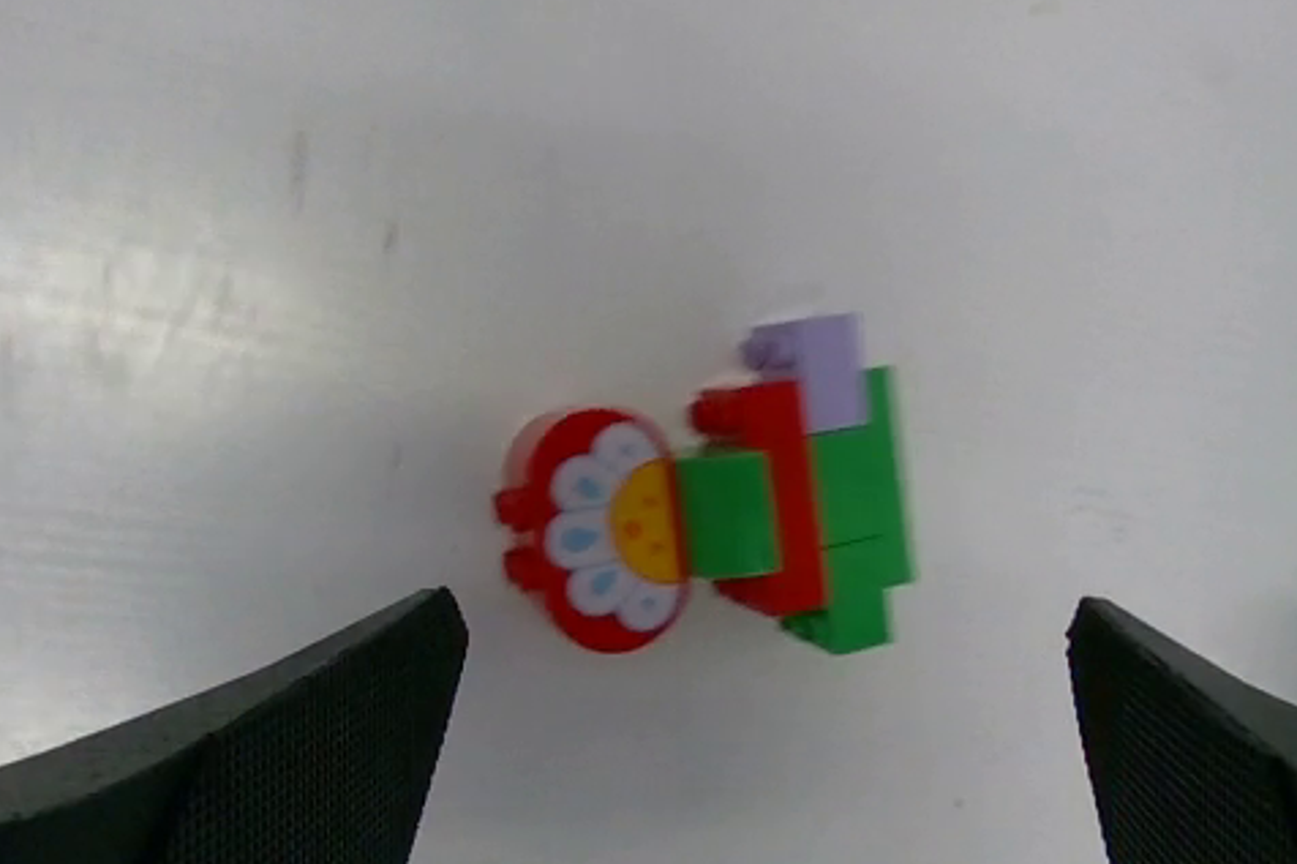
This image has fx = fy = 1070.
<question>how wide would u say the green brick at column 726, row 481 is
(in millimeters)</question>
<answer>About 23 mm, judging by the image.</answer>
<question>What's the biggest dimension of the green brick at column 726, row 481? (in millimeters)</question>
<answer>It's about 33 mm long.</answer>
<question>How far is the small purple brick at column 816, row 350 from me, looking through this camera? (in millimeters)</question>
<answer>It's roughly 292 mm from the lens.</answer>
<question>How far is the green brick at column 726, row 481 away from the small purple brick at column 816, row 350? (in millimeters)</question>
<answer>Just about 47 mm.</answer>
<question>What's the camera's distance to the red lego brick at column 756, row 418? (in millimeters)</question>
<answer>Close to 288 mm.</answer>
